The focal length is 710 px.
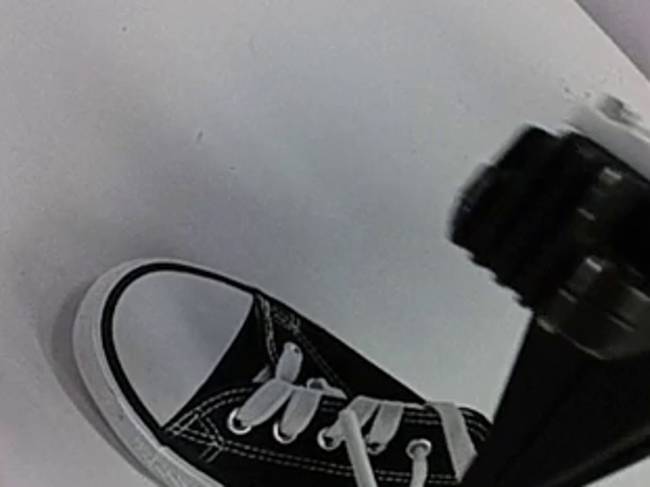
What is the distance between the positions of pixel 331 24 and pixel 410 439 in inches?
11.86

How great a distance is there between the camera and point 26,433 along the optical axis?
0.246 meters

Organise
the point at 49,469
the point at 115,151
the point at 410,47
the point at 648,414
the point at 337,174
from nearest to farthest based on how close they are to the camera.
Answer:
1. the point at 648,414
2. the point at 49,469
3. the point at 115,151
4. the point at 337,174
5. the point at 410,47

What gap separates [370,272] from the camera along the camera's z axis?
0.361 metres

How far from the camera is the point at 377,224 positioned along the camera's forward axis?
381 millimetres

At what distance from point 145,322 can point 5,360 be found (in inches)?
2.51

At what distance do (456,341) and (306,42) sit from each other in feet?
0.691

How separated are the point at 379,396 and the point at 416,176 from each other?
0.167 meters

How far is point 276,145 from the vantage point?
1.250 ft

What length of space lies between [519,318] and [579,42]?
356 millimetres

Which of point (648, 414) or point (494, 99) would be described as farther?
point (494, 99)

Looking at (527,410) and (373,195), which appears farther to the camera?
(373,195)

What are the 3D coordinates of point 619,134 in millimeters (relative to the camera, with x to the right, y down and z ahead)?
(43, -16, 97)

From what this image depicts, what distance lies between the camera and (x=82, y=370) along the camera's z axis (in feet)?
0.827

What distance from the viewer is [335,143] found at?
0.402 m

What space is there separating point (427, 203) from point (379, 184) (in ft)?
0.104

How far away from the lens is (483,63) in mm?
520

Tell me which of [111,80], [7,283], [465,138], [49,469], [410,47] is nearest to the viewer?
[49,469]

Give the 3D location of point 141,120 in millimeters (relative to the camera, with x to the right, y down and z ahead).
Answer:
(-94, -62, 350)

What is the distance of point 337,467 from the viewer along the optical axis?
0.835ft

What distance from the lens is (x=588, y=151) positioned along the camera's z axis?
96mm

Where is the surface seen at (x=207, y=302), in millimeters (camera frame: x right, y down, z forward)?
(-44, 22, 267)

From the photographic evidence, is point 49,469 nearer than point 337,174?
Yes
